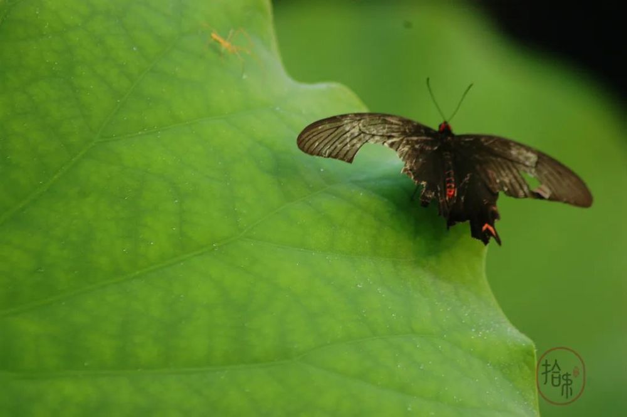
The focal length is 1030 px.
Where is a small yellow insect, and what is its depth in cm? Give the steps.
Position in the image: (229, 44)
Edges: (211, 34), (250, 51)
Size in the image = √((250 − 211)² + (51 − 34)²) = 43 px
True size ≈ 1.2 cm
Depth = focal length × true size ÷ size in the image = 1030 × 1.2 ÷ 43 = 28.7 cm
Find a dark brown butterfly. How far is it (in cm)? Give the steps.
Position in the image: (450, 165)
Edges: (307, 127), (590, 202)
Size in the image = √((590 − 307)² + (202 − 127)²) = 293 px
True size ≈ 8.3 cm
Depth = focal length × true size ÷ size in the image = 1030 × 8.3 ÷ 293 = 29.2 cm
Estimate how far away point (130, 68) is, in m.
0.264
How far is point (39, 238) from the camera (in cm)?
23.6
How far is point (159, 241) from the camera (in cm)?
24.3
